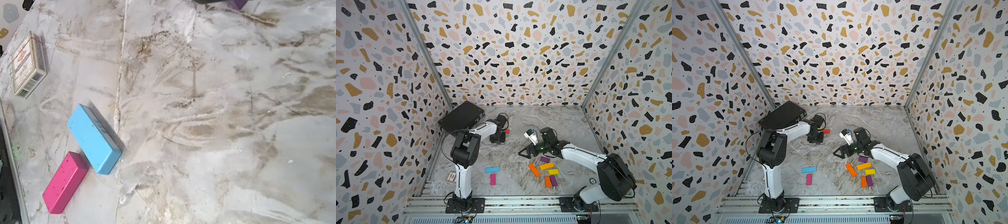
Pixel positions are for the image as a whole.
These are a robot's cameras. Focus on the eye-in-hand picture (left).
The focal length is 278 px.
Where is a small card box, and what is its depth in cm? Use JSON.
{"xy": [28, 70], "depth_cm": 41.4}
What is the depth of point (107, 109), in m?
0.312
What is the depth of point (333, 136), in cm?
17.4
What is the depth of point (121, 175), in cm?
27.3
